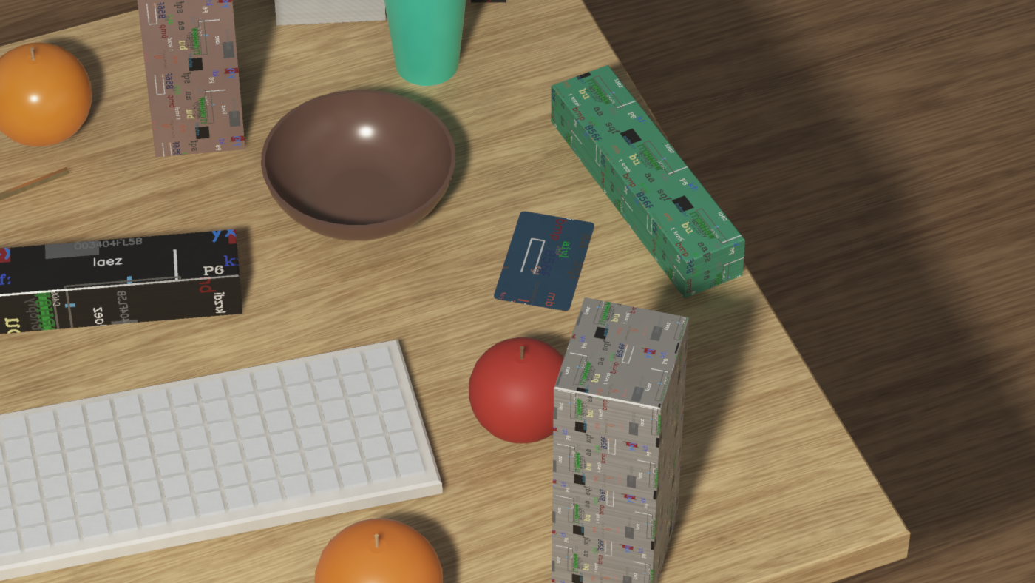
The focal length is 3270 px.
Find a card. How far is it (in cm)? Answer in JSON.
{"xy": [544, 260], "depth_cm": 228.8}
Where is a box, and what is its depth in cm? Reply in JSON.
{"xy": [617, 444], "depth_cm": 197.9}
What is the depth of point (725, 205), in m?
3.250
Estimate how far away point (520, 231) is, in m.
2.307
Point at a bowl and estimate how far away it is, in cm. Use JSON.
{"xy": [358, 163], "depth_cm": 234.7}
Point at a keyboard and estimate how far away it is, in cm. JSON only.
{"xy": [210, 458], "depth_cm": 214.7}
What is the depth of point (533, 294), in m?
2.267
